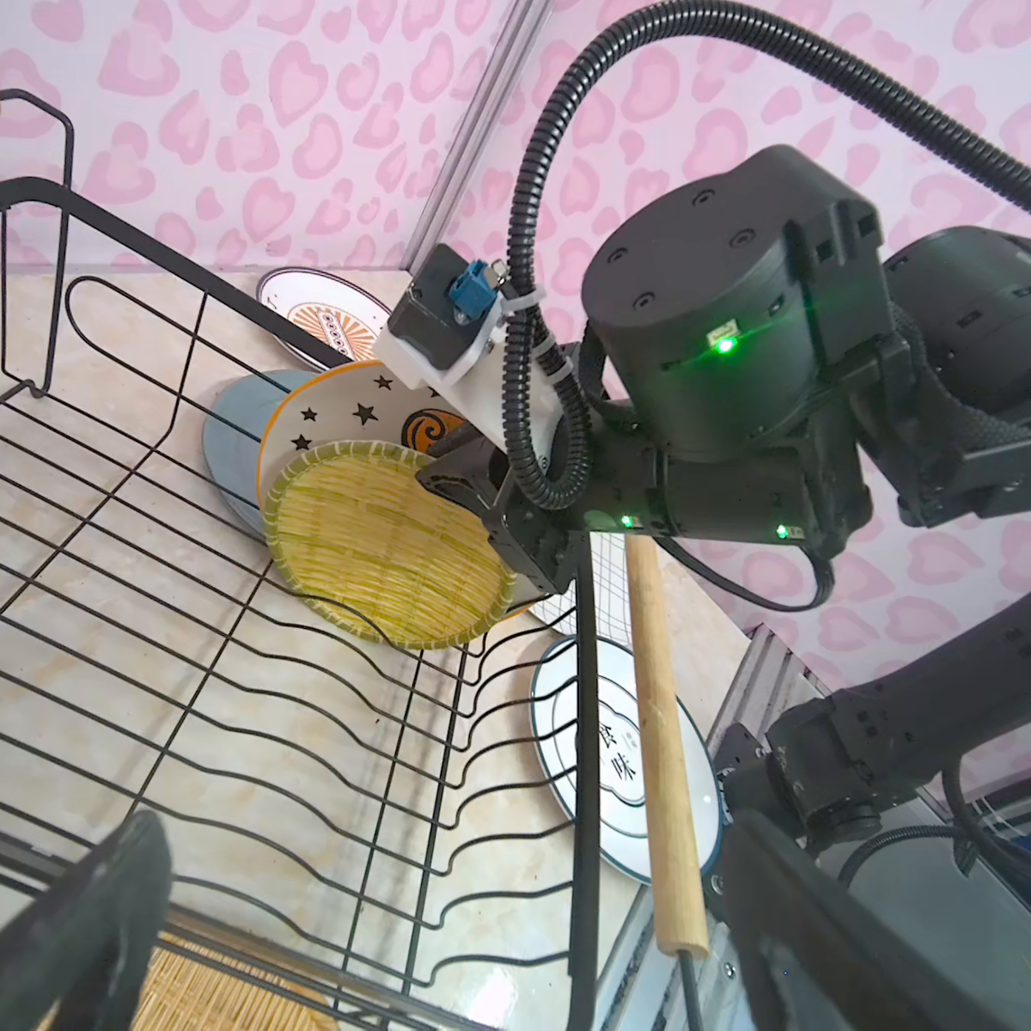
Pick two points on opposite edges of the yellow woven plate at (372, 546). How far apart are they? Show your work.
Physical size ≈ 17.4 cm
Edge pixels: (307, 452), (456, 644)
Size in the image = √((456 − 307)² + (644 − 452)²) = 243 px
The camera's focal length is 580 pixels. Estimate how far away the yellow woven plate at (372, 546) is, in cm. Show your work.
Distance = focal length × physical size / size in the image = 580 × 17.4 / 243 = 41.5 cm
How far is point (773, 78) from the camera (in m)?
0.626
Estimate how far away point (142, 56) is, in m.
0.502
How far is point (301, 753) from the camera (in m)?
0.381
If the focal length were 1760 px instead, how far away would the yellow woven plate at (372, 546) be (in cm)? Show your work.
Distance = focal length × physical size / size in the image = 1760 × 17.4 / 243 = 126.0 cm
